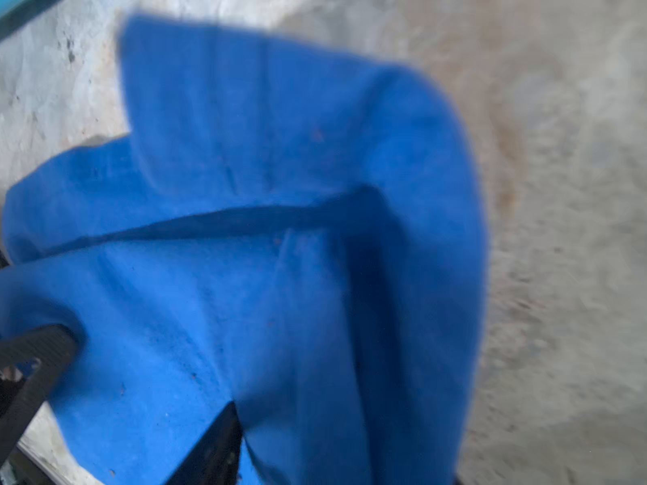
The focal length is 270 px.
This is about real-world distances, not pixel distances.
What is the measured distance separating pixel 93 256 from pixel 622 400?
0.628 ft

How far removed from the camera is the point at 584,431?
73 millimetres

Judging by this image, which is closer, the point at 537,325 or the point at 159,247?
the point at 537,325

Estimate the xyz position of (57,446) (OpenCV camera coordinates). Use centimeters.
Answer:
(-26.5, 19.0, 24.3)

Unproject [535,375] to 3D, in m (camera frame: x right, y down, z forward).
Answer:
(0.058, 0.034, 0.076)

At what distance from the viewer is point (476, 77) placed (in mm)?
74

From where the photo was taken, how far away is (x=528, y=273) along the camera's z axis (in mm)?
74

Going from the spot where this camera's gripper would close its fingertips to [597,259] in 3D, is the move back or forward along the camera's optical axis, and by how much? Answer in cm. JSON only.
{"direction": "back", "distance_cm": 2.2}

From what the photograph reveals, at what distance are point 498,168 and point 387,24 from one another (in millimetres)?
48

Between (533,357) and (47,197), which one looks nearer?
(533,357)

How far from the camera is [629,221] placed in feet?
0.215

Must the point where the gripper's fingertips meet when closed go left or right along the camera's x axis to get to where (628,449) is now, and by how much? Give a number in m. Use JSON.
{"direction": "right", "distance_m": 0.083}

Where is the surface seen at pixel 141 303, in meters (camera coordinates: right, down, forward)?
(-0.076, 0.024, 0.108)

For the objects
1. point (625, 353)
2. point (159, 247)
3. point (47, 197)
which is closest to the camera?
point (625, 353)

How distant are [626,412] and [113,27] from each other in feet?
0.742

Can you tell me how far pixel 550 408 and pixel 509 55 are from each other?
0.086 m

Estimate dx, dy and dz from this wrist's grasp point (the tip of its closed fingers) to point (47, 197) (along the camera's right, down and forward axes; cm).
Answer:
(-15.9, -8.2, 6.5)

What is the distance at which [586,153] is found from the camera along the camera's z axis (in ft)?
0.220

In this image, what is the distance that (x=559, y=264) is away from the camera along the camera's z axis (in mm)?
71

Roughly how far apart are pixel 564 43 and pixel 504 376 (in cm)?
7.8

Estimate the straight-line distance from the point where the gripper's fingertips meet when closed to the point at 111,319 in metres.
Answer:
0.096

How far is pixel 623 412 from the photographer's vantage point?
6.9 centimetres

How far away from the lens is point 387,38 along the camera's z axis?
0.081 meters

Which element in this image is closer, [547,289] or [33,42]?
[547,289]

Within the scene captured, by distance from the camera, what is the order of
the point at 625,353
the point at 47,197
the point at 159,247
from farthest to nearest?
1. the point at 47,197
2. the point at 159,247
3. the point at 625,353

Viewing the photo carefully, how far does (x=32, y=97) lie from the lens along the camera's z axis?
17.0cm
